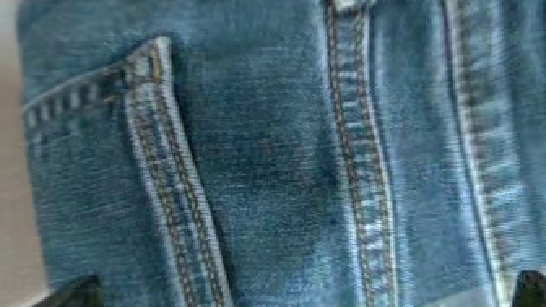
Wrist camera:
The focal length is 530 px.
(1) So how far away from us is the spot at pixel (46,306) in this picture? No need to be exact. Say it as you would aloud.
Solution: eighty-three millimetres
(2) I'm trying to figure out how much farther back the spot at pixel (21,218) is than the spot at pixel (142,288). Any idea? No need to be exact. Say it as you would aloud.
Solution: one hundred twenty-eight millimetres
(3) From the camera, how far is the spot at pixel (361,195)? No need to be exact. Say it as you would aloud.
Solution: one hundred fifty-four millimetres
